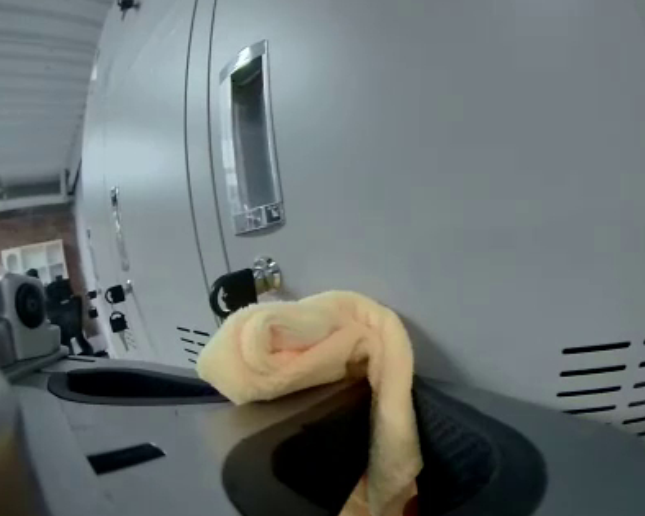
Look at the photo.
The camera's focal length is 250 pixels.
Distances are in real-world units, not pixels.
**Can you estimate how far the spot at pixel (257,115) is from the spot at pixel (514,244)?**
Looks like 137 millimeters.

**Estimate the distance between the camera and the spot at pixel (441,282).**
The depth is 87 millimeters.

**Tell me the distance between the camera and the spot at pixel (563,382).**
Its depth is about 63 millimeters.

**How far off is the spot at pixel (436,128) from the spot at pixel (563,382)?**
Around 115 millimeters.

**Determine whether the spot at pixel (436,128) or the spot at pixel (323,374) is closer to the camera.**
The closer one is the spot at pixel (436,128).

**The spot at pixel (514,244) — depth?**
The spot at pixel (514,244) sits about 69 millimeters away.

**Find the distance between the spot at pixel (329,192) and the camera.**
It's 108 millimeters away.

